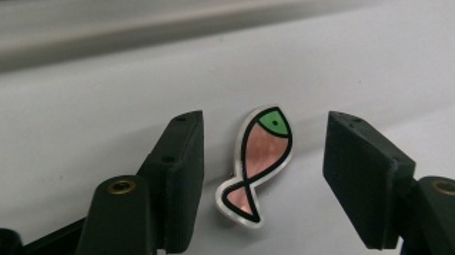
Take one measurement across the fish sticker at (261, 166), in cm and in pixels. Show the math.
Physical size: about 1.8 cm
Edges: (236, 156), (277, 172)
Apparent size = sqrt((277 - 236)^2 + (172 - 156)^2) = 44 px
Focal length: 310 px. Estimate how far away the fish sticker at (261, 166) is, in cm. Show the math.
Depth = focal length * physical size / apparent size = 310 * 1.8 / 44 = 12.7 cm
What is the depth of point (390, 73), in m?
0.16
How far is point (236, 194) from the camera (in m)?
0.11
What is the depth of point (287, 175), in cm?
12.9
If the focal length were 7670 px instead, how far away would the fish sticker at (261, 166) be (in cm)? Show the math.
Depth = focal length * physical size / apparent size = 7670 * 1.8 / 44 = 313.8 cm
